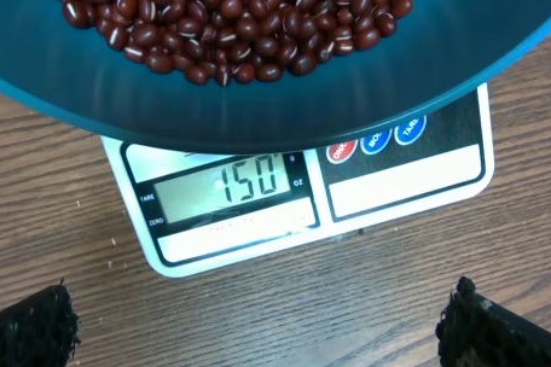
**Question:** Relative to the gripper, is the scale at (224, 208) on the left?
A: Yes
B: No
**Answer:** A

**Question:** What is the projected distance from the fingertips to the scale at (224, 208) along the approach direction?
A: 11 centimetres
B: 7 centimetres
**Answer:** B

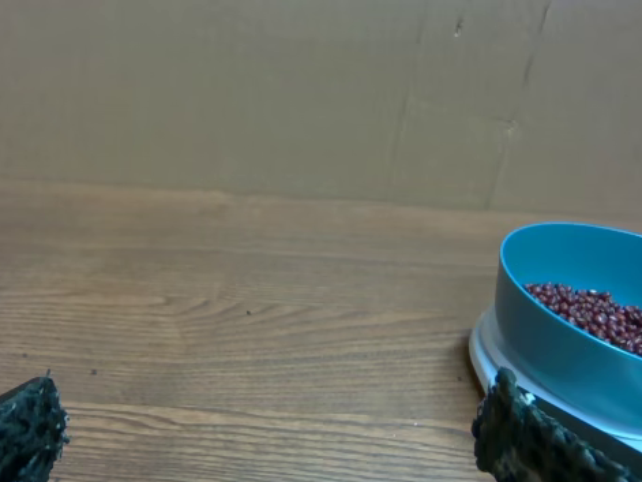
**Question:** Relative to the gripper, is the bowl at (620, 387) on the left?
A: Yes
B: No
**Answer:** B

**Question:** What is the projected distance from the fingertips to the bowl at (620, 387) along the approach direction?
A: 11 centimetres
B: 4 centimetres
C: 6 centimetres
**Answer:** A

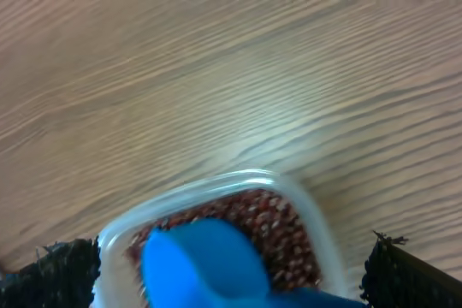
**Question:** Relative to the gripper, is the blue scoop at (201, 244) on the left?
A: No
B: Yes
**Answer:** B

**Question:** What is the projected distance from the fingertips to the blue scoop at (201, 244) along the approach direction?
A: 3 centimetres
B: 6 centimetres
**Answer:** B

